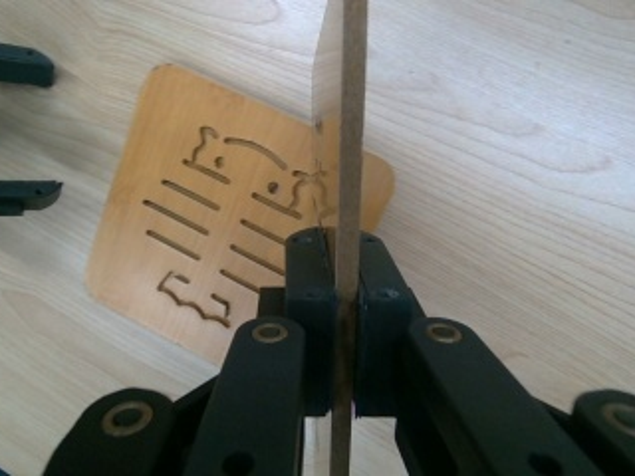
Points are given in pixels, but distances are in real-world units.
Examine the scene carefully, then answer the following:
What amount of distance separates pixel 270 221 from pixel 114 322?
123 mm

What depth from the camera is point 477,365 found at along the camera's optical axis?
0.07 m

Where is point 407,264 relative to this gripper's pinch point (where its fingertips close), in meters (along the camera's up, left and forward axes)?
(-0.007, -0.042, 0.107)

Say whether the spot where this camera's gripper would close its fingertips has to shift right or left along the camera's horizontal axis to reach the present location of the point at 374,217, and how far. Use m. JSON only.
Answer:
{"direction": "right", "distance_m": 0.024}

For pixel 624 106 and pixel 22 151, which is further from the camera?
pixel 22 151

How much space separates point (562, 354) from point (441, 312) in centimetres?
5.9

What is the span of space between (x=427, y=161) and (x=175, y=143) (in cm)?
12.8

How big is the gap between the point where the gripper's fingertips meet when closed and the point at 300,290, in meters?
0.03

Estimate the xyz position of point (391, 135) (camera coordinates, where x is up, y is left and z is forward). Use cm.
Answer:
(5.0, -3.6, 21.1)

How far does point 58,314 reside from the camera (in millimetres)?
265

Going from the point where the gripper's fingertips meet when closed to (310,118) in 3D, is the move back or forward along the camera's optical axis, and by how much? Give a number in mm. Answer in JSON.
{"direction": "forward", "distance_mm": 103}

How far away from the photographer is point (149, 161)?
0.23m

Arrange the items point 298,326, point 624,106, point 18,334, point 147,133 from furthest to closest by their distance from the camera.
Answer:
point 18,334 → point 147,133 → point 624,106 → point 298,326

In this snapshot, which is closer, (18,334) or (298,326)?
(298,326)

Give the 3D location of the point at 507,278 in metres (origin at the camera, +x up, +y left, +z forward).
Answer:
(-0.020, -0.091, 0.212)

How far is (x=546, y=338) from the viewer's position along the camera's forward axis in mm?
213

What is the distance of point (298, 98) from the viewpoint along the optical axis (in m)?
0.22

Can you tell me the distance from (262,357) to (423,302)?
0.17 meters

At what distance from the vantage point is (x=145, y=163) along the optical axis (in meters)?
0.23

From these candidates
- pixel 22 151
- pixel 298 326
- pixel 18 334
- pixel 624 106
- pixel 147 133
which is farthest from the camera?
pixel 18 334

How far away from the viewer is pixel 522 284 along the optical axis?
0.21 metres

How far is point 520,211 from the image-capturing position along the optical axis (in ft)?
0.68

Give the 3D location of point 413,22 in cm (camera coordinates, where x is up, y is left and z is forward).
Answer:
(10.0, -4.4, 20.1)

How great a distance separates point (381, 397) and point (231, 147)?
16.7 cm

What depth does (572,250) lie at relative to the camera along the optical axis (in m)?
0.20

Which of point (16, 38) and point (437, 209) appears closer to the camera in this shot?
point (437, 209)

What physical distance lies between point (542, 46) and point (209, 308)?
20.4 centimetres
